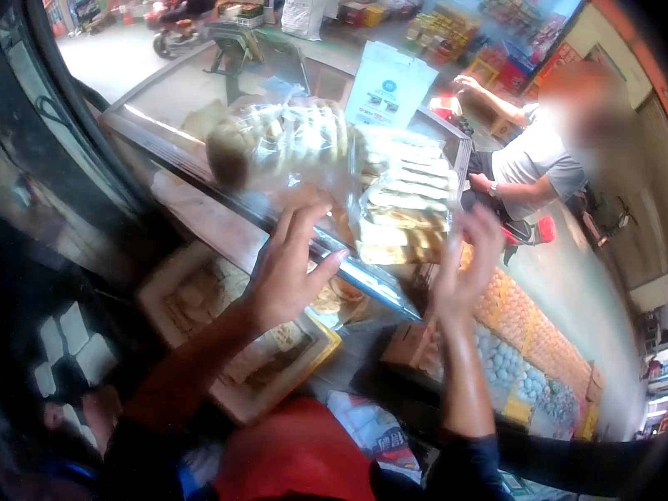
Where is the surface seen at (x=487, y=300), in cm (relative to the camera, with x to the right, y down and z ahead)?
(67.7, 21.3, 96.2)

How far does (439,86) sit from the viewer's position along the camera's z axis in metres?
2.249

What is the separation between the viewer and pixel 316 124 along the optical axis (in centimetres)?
32.3

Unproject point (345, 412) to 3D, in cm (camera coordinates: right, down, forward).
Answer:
(7.0, 76.9, 105.1)

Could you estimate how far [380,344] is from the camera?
4.385ft

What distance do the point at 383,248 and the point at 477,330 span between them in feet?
2.697

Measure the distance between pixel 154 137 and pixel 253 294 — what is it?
375 millimetres

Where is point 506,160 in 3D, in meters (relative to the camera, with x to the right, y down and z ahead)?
(0.801, -0.408, 0.928)

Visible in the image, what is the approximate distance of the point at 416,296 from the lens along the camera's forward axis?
369 millimetres

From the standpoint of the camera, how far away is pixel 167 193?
25.03 inches

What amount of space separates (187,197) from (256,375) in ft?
2.182

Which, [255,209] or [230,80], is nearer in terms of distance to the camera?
[255,209]

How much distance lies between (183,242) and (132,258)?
0.612 feet

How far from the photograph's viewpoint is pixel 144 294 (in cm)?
66.1

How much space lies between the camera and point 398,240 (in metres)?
0.338

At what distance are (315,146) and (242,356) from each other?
788 millimetres

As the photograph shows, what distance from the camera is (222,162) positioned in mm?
307

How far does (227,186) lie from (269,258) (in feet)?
0.503

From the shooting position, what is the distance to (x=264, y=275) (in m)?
0.264
